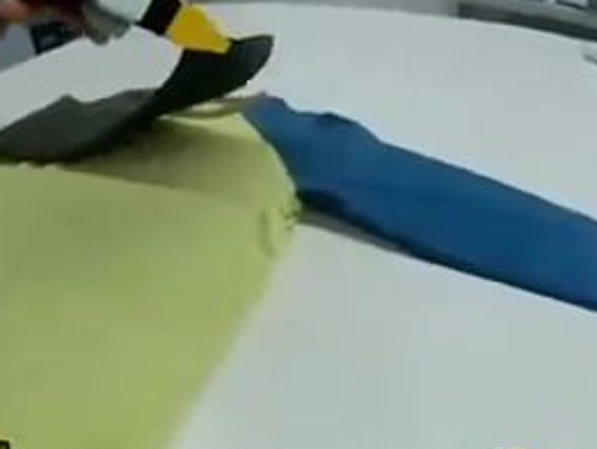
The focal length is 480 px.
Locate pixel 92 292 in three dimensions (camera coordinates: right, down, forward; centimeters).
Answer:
(-11.6, 3.9, 25.6)

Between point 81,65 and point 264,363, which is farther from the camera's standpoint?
point 81,65

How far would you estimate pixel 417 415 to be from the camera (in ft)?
0.628

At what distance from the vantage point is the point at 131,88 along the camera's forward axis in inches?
22.69

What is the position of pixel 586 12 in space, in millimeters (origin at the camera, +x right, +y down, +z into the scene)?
(1289, -911, 1704)

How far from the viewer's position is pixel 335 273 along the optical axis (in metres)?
0.272

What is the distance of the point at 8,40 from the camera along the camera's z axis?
197.8cm

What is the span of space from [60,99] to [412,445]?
56.2cm

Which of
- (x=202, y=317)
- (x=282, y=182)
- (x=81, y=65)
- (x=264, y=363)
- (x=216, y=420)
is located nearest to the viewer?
(x=216, y=420)

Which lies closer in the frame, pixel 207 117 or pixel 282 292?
pixel 282 292

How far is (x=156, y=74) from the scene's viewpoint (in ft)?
2.047

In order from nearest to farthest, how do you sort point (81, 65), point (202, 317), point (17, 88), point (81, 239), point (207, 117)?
point (202, 317)
point (81, 239)
point (207, 117)
point (17, 88)
point (81, 65)

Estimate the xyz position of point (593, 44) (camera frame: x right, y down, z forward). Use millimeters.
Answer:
(704, -415, 929)

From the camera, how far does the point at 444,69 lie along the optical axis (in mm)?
627

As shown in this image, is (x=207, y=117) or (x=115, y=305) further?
(x=207, y=117)

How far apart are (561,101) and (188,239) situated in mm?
500

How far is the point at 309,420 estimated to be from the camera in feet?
0.627

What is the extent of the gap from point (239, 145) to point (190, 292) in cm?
17.8

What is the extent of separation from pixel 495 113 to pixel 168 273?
39.0 centimetres

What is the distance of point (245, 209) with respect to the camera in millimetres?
324

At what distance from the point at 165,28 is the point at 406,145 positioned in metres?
0.228

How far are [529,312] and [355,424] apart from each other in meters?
0.120

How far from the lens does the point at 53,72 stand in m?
0.696
